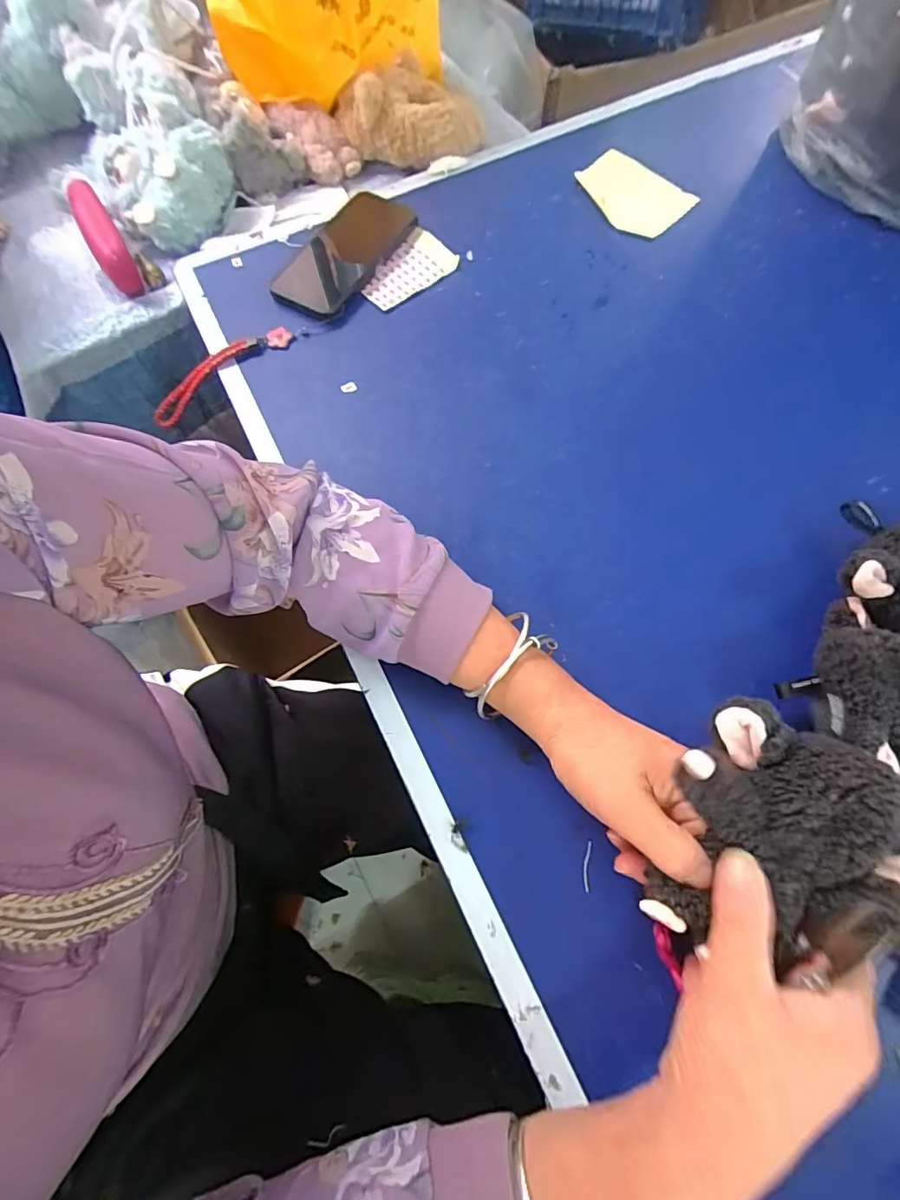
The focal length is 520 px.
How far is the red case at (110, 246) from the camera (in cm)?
54.7
